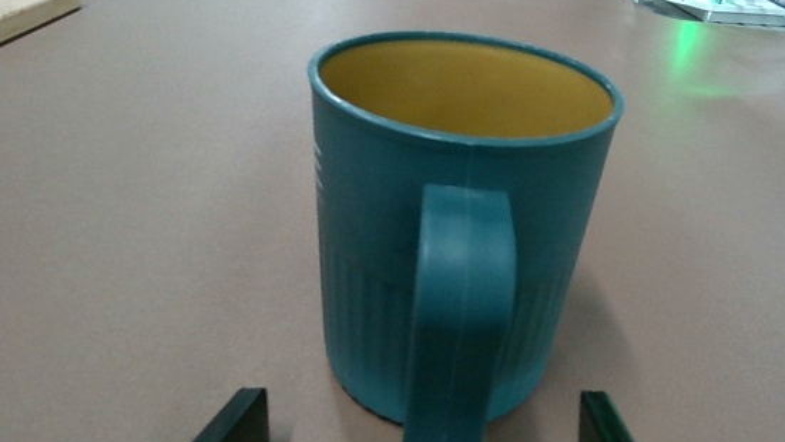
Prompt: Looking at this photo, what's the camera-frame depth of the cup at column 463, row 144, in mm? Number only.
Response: 110

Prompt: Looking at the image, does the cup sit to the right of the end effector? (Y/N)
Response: Y.

